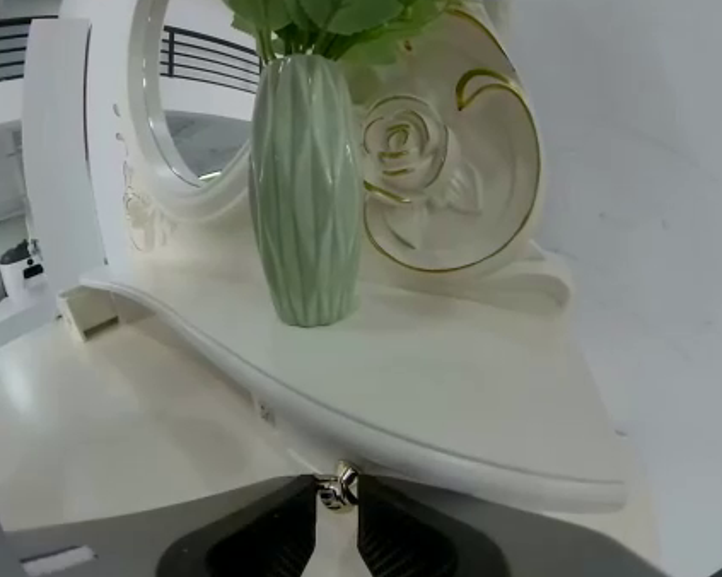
Question: Quick sanity check: the point at (186, 553) more than 2 centimetres out from the camera? (Y/N)
Answer: Y

Question: Say the depth of the point at (412, 565). Round it. Say it as you would aloud.
Answer: five centimetres

Question: Need depth of the point at (391, 555) from the camera. Round it. Say it as you would aloud.
Answer: six centimetres

Question: Guess how far the point at (425, 494) is from the lens. Round it. Say it as you would aloud.
Answer: seven centimetres

Question: How far off is the point at (419, 511) from the point at (376, 565)? Round it. Say it as you would aloud.
Answer: four centimetres

Question: Compute the norm of the vector from the point at (186, 553) to the point at (420, 499). Round it. Say it as you would aloud.
Answer: seven centimetres

Question: How far is it from the point at (391, 555) over to the point at (412, 565)? Round it. Say it as you would aloud.
Answer: one centimetre

